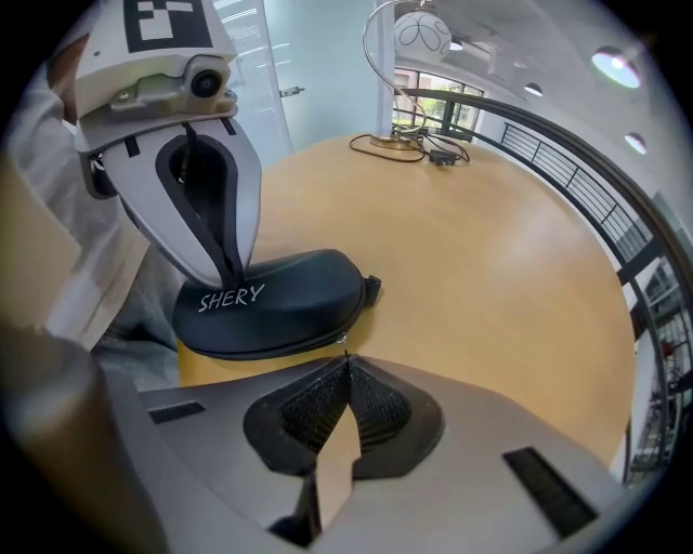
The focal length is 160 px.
<question>how far is it the point at [301, 174] to the point at [482, 226]
Answer in millimetres.</question>
<answer>337mm</answer>
<question>Measure the straight-line distance from the point at [418, 220] to the point at [345, 150]. Answer in millimetres.</question>
<answer>309mm</answer>
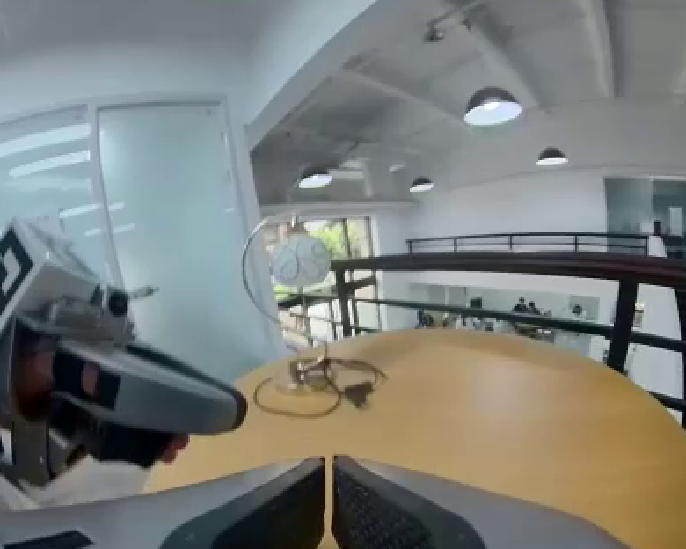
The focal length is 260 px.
<question>how far is it the point at [261, 359] to the point at [481, 270]
Answer in millimetres.</question>
<answer>1720mm</answer>
<question>Measure the straight-line distance from the point at [440, 356] to the point at [498, 336]. Answer in millimetres.</question>
<answer>228mm</answer>
